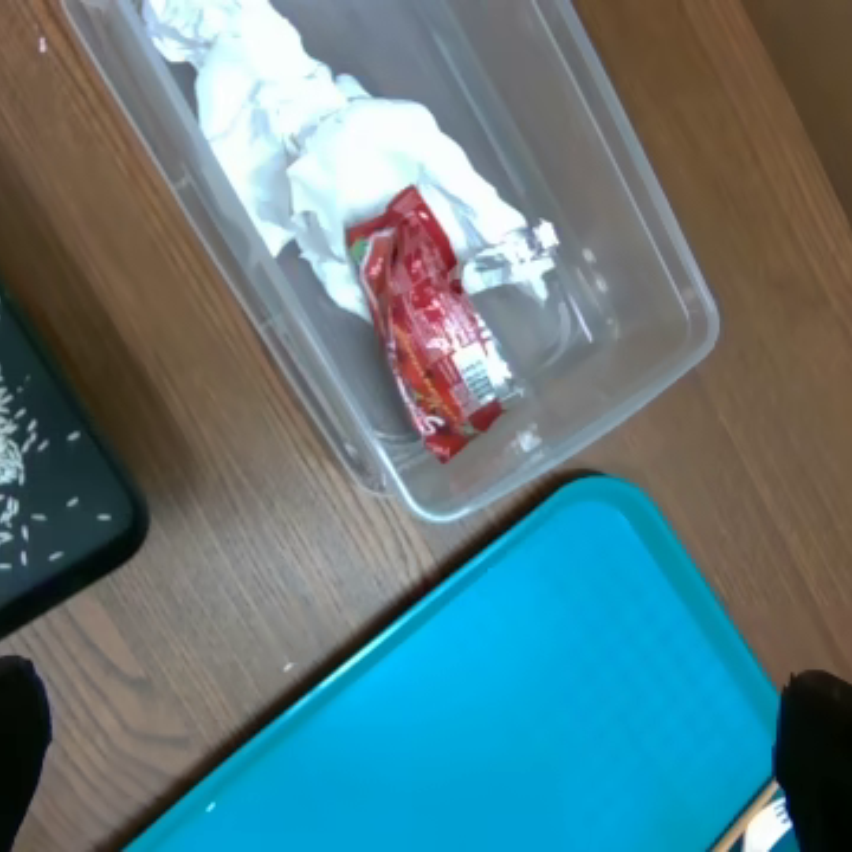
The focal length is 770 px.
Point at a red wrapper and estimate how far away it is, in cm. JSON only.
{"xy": [450, 370], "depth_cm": 39.7}
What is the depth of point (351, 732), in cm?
42.3
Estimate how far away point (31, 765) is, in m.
0.09
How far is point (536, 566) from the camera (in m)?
0.46
